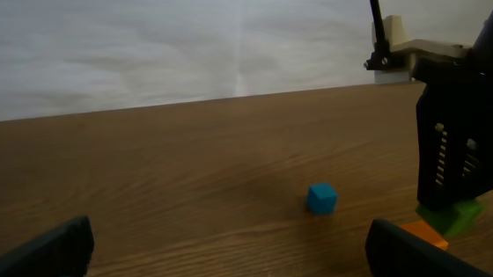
**Question:** How much is the width of the blue cube at (320,197)?
**Answer:** Roughly 3.6 centimetres.

**Question:** Which of the green cube at (454,215) and the blue cube at (320,197) is at the greater distance from the camera?
**Answer:** The blue cube.

